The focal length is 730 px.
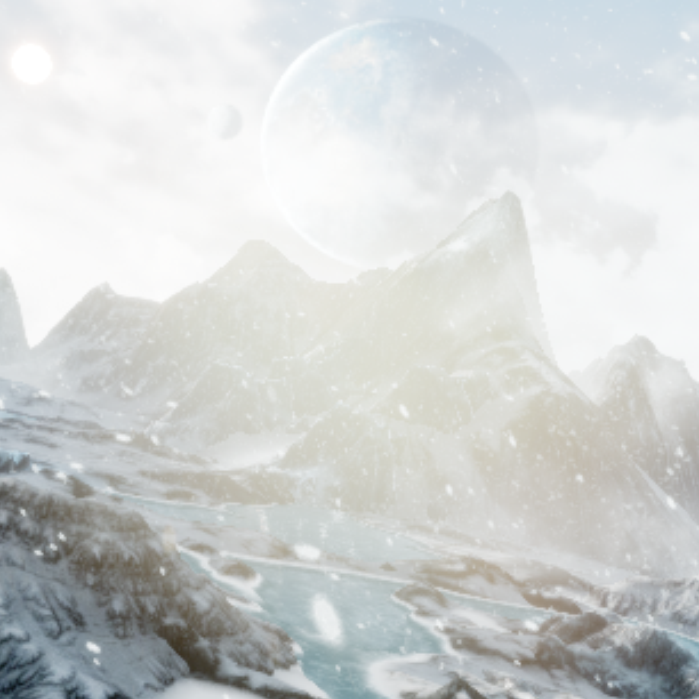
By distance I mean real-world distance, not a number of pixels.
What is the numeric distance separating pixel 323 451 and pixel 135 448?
37.0 feet

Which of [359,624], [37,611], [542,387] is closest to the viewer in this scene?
[37,611]

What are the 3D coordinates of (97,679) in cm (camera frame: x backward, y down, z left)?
(-751, 321, 255)

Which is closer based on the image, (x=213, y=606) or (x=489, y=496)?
(x=213, y=606)

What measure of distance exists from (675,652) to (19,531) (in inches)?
434

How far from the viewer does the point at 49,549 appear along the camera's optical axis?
30.1ft

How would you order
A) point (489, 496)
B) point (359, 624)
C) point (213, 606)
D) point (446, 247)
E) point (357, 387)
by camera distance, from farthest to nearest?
point (446, 247), point (357, 387), point (489, 496), point (359, 624), point (213, 606)

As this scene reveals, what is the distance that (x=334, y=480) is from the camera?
43.4 metres

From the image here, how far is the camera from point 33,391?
2808 inches

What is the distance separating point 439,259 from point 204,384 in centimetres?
3044

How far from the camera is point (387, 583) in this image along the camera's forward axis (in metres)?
20.5

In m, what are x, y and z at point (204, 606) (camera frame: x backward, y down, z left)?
(-9.85, 3.25, 1.94)

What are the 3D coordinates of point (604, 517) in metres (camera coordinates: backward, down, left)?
(-47.59, 9.56, -14.75)

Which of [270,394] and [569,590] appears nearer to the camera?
[569,590]

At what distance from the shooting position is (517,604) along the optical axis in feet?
72.8

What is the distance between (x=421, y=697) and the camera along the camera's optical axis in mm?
10073

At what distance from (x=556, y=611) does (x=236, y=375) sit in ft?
128

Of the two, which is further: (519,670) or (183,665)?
(519,670)

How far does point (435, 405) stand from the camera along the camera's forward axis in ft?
173

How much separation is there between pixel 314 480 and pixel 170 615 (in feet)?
108

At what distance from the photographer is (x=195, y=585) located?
33.9 ft

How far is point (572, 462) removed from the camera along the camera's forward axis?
163ft

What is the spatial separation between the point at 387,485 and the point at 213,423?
51.2 ft
